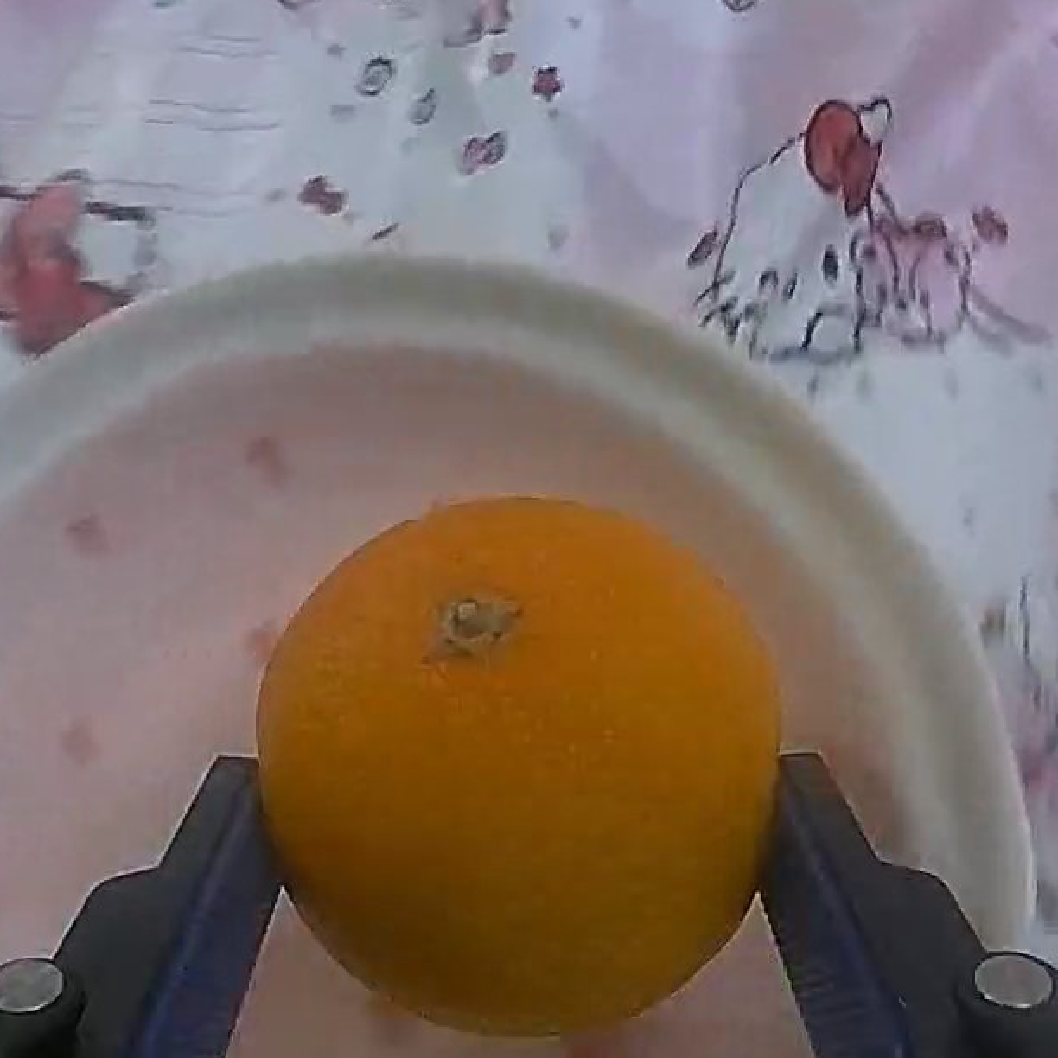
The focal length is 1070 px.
The estimated width of the orange seen at (517, 728) is 53 mm.
For the orange seen at (517, 728) versus the pink speckled plate, closer to the camera is the orange.
Straight-line distance, the orange seen at (517, 728) to the pink speckled plate seen at (45, 650): 116 mm.
